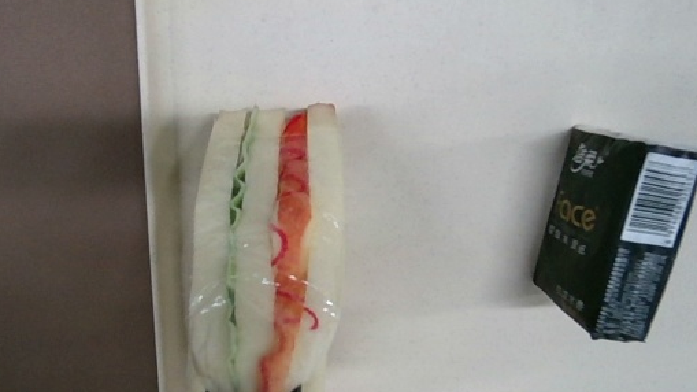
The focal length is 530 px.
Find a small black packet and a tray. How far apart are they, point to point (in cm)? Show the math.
Small black packet: pixel (619, 233), depth: about 18.7 cm
Tray: pixel (432, 26), depth: about 22.0 cm
Difference in the image plane: about 10.3 cm
Depth difference = 22.0 - 18.7 = 3.3 cm
Total distance = sqrt(difference in the image plane^2 + depth difference^2) = sqrt(10.3^2 + 3.3^2) = 10.8 cm
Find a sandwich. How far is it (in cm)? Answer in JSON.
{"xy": [264, 259], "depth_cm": 15.1}
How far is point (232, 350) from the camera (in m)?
0.14
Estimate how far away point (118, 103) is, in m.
0.22
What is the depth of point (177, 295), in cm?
23.8
